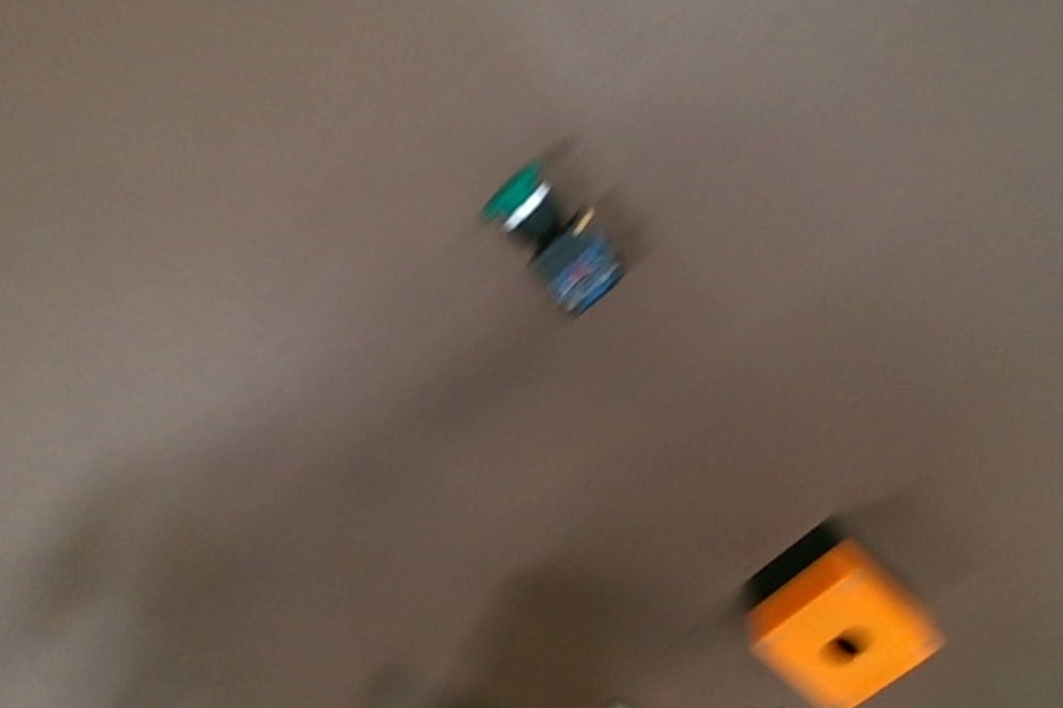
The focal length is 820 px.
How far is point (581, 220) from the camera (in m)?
0.442
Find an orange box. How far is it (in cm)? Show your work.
Pixel: (838, 626)
Endpoints: (780, 555), (883, 689)
Size in pixels = √((883 − 780)² + (689 − 555)²) = 169 px
Actual size ≈ 10.0 cm
Depth = focal length × actual size / size in pixels = 820 × 10.0 / 169 = 48.5 cm
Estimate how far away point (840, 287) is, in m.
0.460
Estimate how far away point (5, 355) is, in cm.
52.3
